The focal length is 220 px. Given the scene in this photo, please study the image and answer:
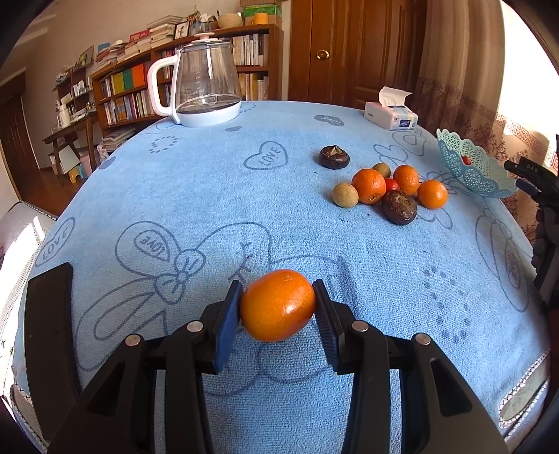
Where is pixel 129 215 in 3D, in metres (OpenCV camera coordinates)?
(-0.158, -0.015, 0.191)

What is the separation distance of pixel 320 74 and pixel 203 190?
1.276 metres

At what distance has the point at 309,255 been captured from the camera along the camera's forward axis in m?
0.170

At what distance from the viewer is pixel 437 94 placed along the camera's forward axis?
0.648 metres

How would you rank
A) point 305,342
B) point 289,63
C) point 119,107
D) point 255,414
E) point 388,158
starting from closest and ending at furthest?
point 255,414, point 305,342, point 388,158, point 289,63, point 119,107

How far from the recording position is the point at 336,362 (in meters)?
0.064

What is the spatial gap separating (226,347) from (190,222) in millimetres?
142

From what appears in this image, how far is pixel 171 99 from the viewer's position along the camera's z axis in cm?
34.9

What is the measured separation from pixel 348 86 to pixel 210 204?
4.302 ft

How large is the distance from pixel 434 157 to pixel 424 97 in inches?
31.51

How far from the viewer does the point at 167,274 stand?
14.8 cm

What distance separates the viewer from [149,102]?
1.158 meters

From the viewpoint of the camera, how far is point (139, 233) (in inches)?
6.92

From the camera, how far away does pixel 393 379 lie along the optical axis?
9.5 cm

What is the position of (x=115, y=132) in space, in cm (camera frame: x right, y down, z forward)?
(-137.2, -82.9, 130.5)

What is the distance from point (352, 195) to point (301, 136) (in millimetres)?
183

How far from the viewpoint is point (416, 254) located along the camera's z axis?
0.172m

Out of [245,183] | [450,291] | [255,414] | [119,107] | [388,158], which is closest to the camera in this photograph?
[255,414]

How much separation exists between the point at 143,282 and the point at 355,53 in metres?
1.447

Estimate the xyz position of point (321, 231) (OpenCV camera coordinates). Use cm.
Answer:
(3.9, 0.1, 19.0)

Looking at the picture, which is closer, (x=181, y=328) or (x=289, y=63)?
(x=181, y=328)

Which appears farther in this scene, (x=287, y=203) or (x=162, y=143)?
(x=162, y=143)

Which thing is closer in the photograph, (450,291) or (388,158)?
(450,291)

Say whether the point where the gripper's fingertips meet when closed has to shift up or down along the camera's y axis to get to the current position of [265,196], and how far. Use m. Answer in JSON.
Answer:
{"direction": "up", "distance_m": 0.070}

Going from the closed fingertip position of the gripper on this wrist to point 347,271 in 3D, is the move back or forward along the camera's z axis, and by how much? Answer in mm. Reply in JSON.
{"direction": "forward", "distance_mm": 28}

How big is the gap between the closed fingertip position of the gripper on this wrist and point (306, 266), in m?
0.039

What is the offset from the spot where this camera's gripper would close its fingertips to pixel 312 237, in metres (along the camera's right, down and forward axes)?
(0.030, -0.029, 0.054)
